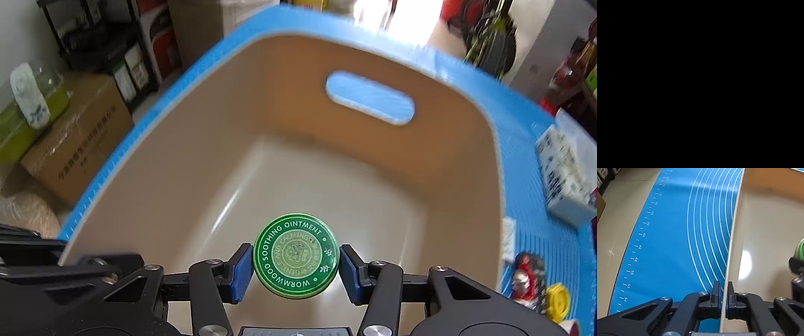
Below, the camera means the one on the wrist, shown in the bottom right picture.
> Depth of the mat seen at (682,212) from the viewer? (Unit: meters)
0.27 meters
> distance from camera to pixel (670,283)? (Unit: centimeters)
23 centimeters
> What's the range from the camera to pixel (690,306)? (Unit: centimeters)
9 centimeters
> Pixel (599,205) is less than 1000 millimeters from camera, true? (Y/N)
Y
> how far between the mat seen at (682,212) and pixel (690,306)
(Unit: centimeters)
20 centimeters
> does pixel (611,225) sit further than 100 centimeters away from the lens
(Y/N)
N
